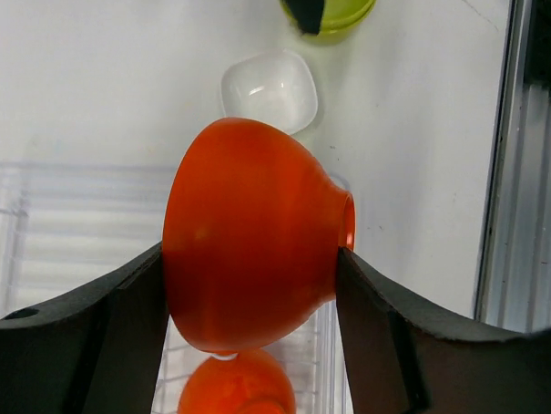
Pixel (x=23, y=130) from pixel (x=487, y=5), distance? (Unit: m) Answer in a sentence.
The vector from pixel (x=23, y=130) to pixel (x=487, y=5) has a length of 0.605 meters.

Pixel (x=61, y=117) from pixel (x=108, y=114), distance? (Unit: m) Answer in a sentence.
The vector from pixel (x=61, y=117) to pixel (x=108, y=114) has a length of 0.063 meters.

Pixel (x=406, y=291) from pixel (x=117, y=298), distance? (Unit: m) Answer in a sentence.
The vector from pixel (x=406, y=291) to pixel (x=117, y=298) has a length of 0.076 meters.

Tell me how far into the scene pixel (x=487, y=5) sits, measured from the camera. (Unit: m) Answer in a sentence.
The image puts pixel (x=487, y=5) at a depth of 0.440 meters.

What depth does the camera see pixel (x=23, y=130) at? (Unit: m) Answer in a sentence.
Along the camera's viewing axis, pixel (x=23, y=130) is 0.450 meters out.

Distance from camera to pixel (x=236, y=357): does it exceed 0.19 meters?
Yes

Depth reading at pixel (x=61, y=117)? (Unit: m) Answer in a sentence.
From where the picture was taken, pixel (x=61, y=117) is about 0.450 meters away.

